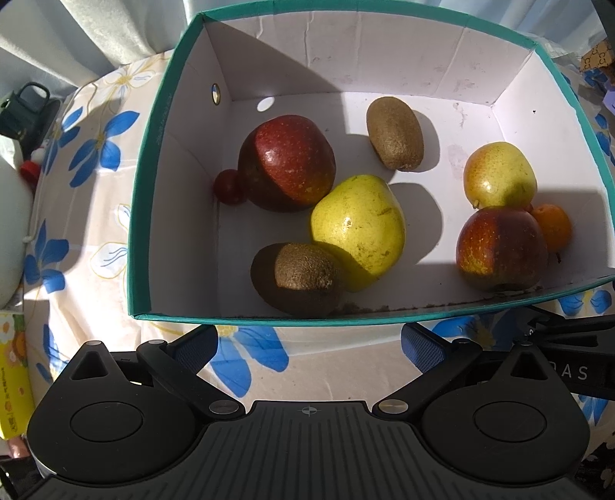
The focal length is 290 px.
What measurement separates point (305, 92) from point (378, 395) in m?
0.26

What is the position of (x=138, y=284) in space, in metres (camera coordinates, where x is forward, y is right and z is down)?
(0.101, -0.068, 0.012)

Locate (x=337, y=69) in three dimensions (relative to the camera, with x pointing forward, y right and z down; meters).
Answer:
(0.209, 0.026, -0.157)

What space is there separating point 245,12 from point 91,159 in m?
0.23

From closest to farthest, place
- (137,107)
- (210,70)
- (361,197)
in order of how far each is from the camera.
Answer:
(361,197)
(210,70)
(137,107)

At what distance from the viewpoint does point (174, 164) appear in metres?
0.14

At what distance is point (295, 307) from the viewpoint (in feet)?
0.48

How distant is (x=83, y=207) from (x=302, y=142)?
0.786 ft

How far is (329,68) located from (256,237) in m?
0.16

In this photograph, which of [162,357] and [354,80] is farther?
[354,80]

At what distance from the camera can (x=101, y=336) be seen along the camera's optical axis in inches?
7.87

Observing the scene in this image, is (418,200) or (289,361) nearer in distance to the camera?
(289,361)

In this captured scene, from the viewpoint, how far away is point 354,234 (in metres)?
0.15

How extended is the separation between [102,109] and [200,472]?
0.39 m

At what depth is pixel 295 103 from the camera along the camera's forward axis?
23.8 centimetres

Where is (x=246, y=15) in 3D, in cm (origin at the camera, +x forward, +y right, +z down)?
(14.5, -4.3, -16.5)

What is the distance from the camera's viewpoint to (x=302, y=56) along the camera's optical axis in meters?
0.19

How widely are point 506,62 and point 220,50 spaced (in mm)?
251

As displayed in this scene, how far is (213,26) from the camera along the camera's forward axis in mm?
150

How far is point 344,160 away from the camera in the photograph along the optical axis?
0.740 ft

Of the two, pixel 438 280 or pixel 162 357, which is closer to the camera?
pixel 162 357

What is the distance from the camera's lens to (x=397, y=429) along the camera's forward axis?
0.05 m

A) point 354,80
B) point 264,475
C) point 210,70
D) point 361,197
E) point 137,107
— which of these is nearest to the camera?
point 264,475
